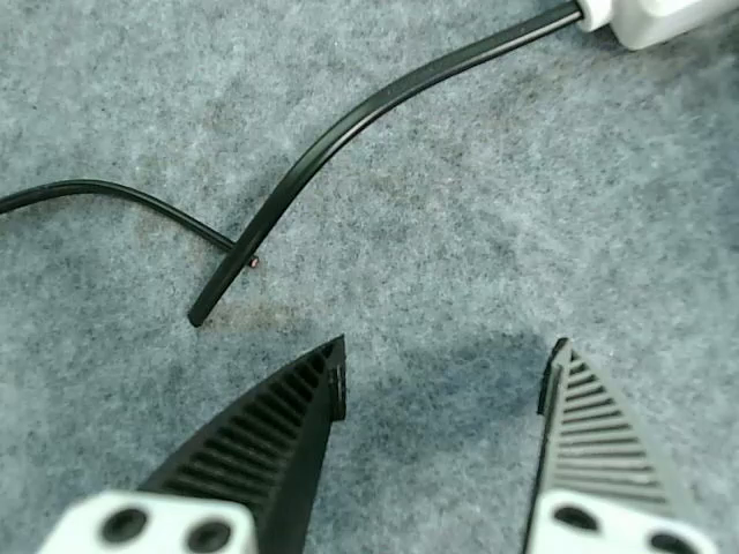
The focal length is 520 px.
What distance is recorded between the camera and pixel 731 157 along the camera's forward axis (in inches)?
4.78

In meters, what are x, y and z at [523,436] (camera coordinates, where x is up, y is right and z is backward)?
(-0.038, 0.037, -0.125)

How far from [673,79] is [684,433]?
8.3 centimetres

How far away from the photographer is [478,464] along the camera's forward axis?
127mm

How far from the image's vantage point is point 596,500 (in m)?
0.075

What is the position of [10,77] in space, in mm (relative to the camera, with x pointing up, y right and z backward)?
(59, -106, -153)

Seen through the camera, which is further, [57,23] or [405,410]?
[57,23]

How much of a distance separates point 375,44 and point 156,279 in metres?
0.086

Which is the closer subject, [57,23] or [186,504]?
[186,504]

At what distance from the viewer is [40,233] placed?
0.149 m

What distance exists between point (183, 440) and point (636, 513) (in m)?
0.109

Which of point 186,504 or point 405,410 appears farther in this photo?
point 405,410

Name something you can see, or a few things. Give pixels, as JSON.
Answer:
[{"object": "black cord", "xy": [348, 139]}]

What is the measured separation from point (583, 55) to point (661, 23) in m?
0.019

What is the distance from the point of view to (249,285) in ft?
0.454

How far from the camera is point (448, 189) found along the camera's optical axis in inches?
5.18

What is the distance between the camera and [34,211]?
150mm

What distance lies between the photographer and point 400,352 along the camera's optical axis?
0.131 metres
